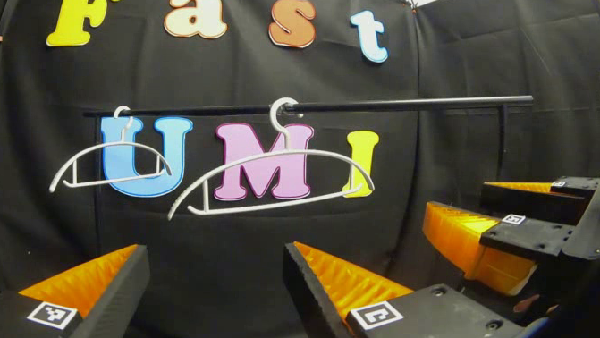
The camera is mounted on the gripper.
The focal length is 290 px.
Query: distance camera the point at (174,237)
Result: 35.1 inches
Query: From the point at (199,74), how far is the point at (164,230)?
Result: 25.0 inches
Query: What's the range from the camera to the point at (151,259)?
Result: 34.3 inches
